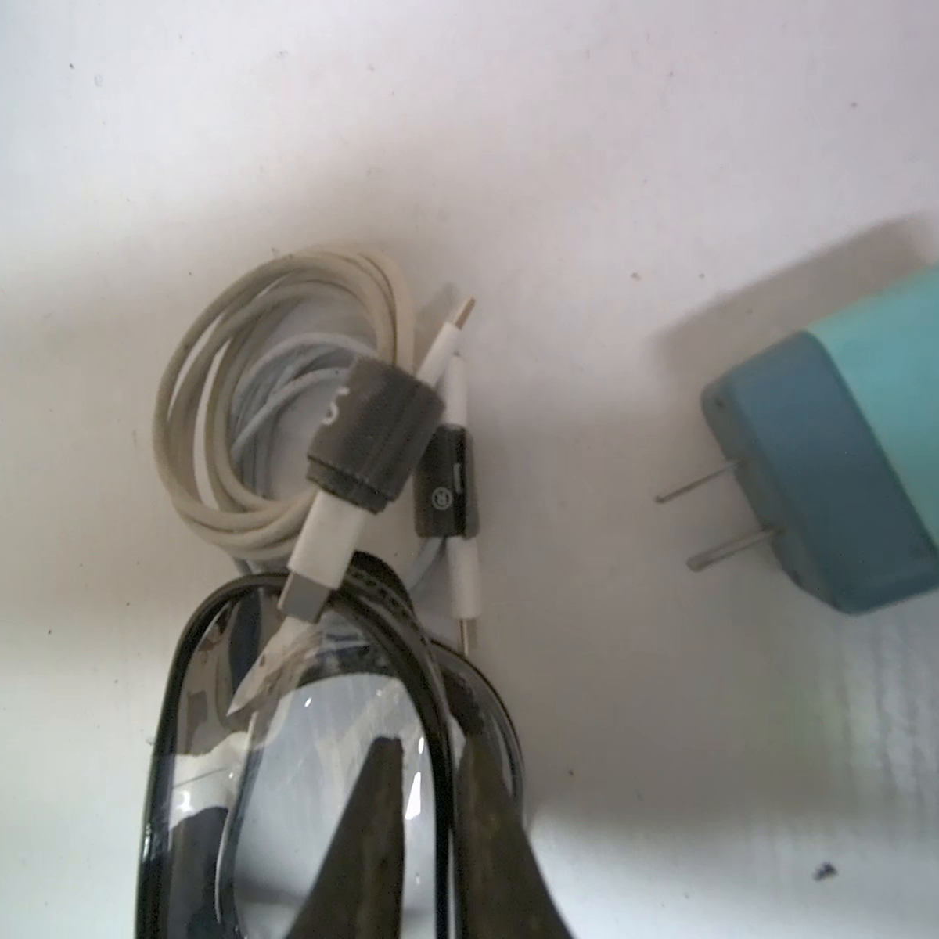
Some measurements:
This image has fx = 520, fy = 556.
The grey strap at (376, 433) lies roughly 5.7cm from the fingertips.
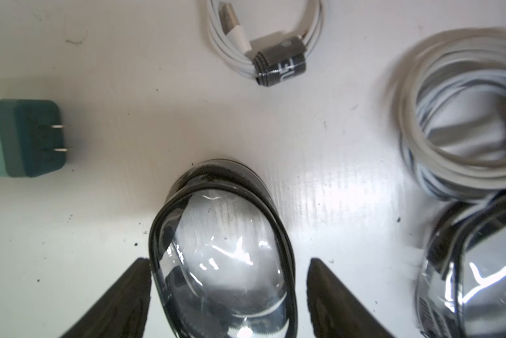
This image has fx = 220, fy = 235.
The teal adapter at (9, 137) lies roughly 13.0cm from the fingertips.
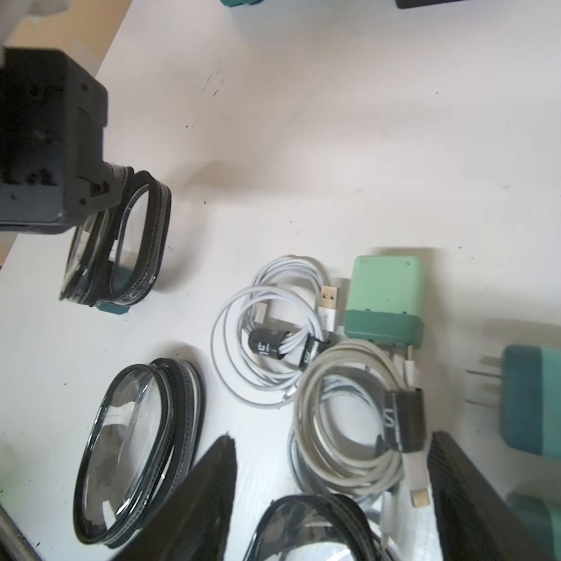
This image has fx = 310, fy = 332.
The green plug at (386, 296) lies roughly 9.2cm from the fingertips.
